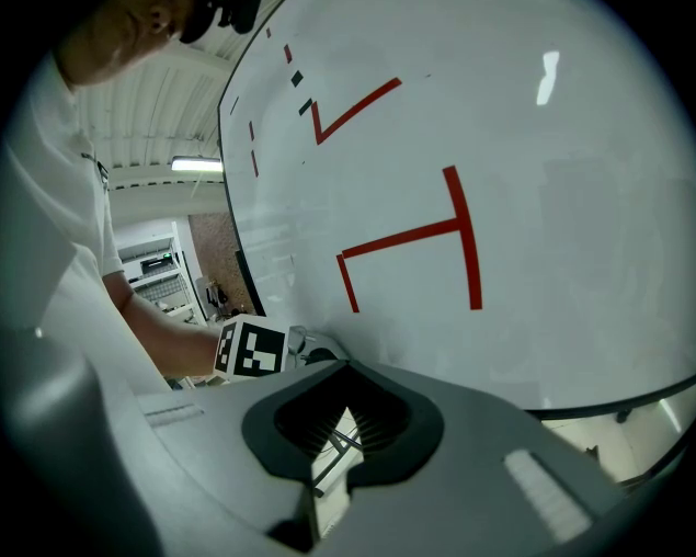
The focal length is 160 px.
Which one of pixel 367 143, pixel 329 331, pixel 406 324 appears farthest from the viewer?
pixel 329 331

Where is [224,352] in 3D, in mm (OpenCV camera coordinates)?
(-127, 76, 139)

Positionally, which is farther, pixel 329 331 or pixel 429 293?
pixel 329 331

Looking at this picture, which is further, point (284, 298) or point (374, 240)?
point (284, 298)

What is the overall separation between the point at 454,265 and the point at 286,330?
0.187 m

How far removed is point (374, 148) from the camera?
0.441 feet

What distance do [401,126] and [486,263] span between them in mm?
139

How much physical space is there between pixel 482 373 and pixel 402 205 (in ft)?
0.637

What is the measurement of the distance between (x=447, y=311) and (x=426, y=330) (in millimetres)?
33

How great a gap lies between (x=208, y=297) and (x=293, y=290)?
576.9 centimetres

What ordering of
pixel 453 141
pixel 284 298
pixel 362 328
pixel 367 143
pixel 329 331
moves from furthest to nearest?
1. pixel 284 298
2. pixel 329 331
3. pixel 362 328
4. pixel 367 143
5. pixel 453 141

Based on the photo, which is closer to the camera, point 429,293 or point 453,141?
point 453,141

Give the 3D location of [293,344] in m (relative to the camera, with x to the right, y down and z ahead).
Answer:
(-0.066, 0.080, 0.186)

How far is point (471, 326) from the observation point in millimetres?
132

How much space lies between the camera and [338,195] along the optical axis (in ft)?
0.587

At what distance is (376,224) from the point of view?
16.2 cm

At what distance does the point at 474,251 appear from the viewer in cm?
11.5

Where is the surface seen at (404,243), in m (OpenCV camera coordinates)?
(0.054, -0.033, 0.151)

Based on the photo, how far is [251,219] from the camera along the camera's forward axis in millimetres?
339

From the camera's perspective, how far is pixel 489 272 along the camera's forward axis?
0.111m

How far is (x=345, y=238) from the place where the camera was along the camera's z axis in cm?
19.2

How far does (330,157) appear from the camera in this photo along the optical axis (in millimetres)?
167

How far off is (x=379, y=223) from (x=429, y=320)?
113 mm
